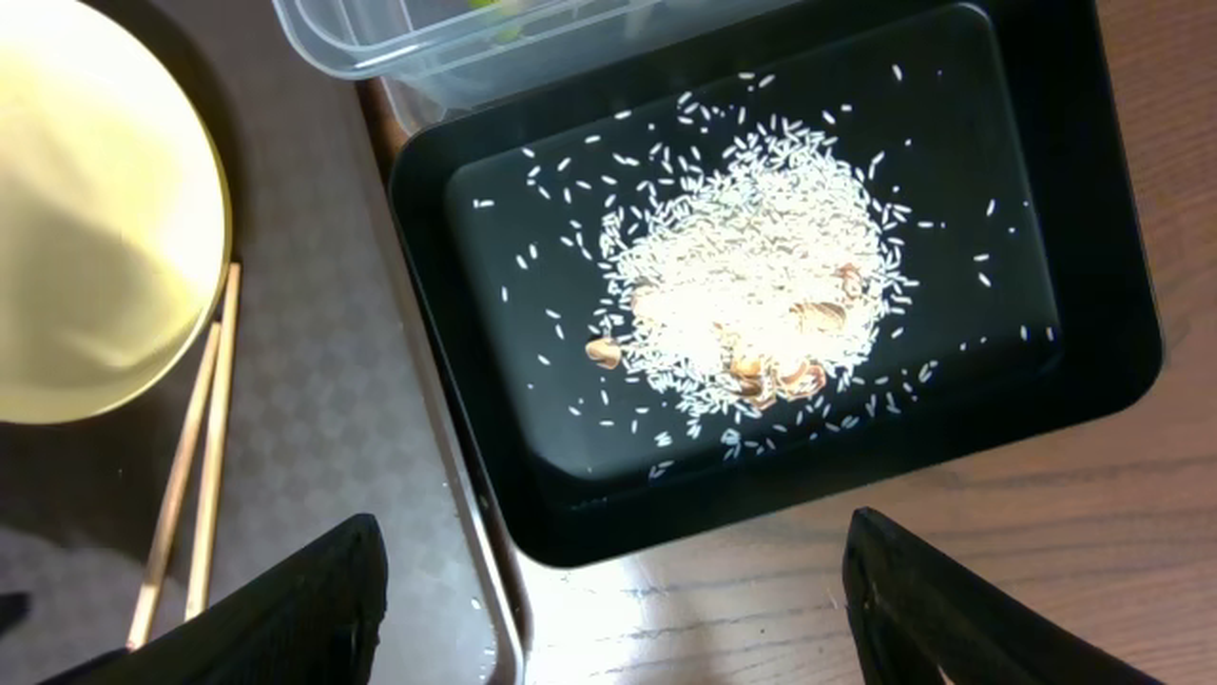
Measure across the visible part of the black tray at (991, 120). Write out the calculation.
Physical size ≈ 27.9 cm
Edges: (439, 357), (1123, 160)
Size in pixels = √((1123 − 439)² + (357 − 160)²) = 712 px
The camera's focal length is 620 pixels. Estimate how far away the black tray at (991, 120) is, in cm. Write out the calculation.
Depth = focal length × physical size / size in pixels = 620 × 27.9 / 712 = 24.3 cm
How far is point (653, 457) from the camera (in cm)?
29.1
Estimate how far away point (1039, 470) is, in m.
0.29
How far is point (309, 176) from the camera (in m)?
0.28
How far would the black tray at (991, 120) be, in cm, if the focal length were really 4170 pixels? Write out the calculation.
Depth = focal length × physical size / size in pixels = 4170 × 27.9 / 712 = 163.4 cm
